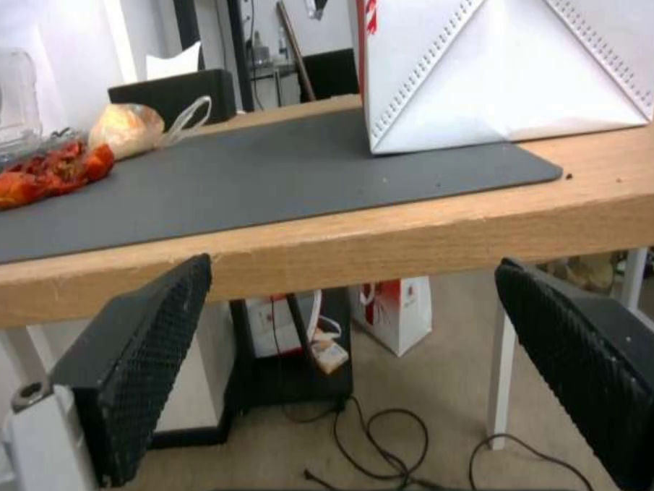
Q1. Give me the range from the camera to the spot at (343, 181).
A1. About 251 millimeters.

Q2. Which is closest to the camera between the spot at (127, 448) and the spot at (326, 37)?
A2. The spot at (127, 448).

Q3. I want to know how far the spot at (126, 180) is from the camera.
A3. About 361 millimeters.

Q4. hey which is further back, the spot at (271, 37) or the spot at (386, 69)
A4. The spot at (271, 37).

Q5. Please tell me the depth of the spot at (87, 47) as seen from the camera.
A5. About 728 millimeters.

Q6. For the log: distance between the spot at (326, 37) and the spot at (126, 180)?
A6. About 2440 millimeters.

Q7. So how far is the spot at (87, 47) from the spot at (386, 69)?
A7. About 751 millimeters.

